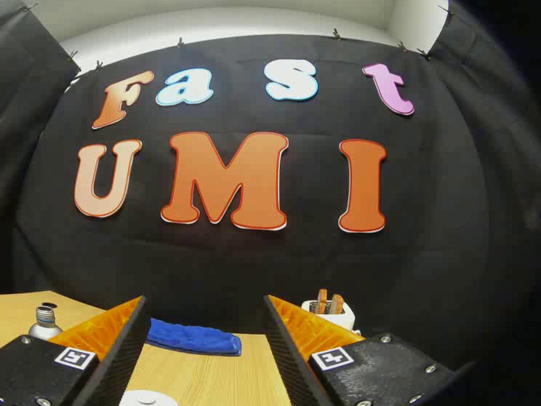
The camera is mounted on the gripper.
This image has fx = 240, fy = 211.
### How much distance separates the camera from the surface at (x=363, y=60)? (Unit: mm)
776 millimeters

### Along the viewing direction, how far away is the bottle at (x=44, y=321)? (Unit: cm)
14.9 centimeters

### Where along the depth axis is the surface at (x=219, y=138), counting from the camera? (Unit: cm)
69.7 centimeters

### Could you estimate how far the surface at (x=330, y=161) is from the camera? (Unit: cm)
66.6 centimeters

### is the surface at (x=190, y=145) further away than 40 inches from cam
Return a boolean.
false

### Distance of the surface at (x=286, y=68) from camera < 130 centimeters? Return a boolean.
true

